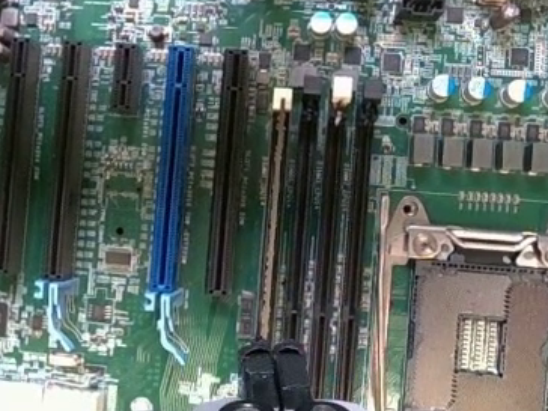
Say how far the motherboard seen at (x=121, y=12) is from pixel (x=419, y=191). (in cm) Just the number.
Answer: 13.2
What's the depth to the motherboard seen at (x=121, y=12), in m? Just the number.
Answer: 0.224
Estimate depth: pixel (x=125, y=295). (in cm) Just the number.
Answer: 22.1
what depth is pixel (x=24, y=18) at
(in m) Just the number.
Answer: 0.223
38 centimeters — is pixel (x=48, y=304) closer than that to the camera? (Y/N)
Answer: Y.
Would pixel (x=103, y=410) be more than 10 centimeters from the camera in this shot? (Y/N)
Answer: Y.
